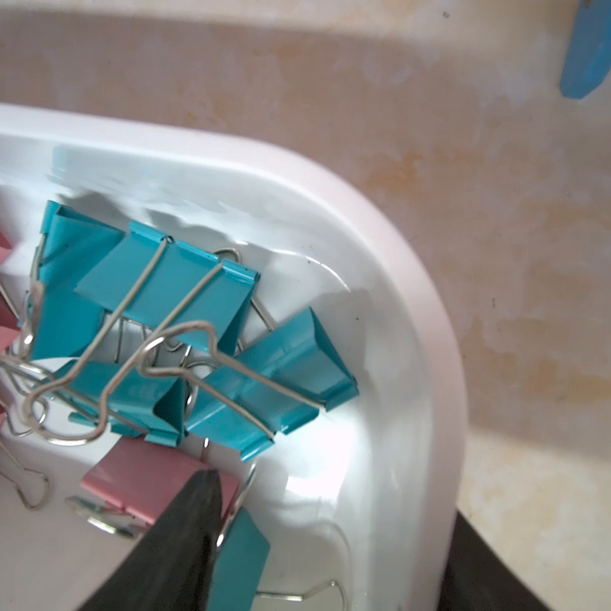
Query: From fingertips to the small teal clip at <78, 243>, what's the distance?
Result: Looks like 0.117 m.
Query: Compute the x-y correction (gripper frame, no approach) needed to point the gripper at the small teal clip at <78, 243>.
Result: You'd move 0.085 m left and 0.048 m up.
